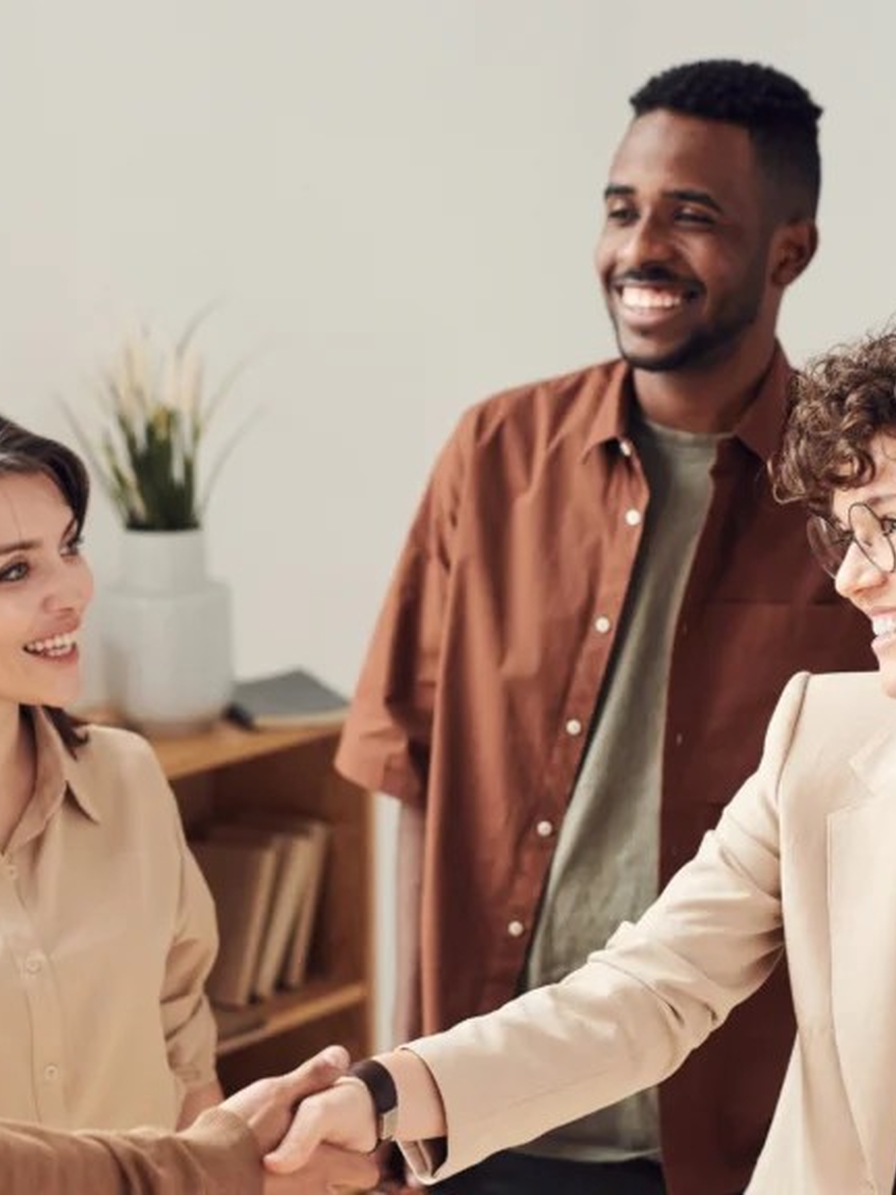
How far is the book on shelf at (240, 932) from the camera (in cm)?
355.1
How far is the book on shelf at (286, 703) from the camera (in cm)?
368.6
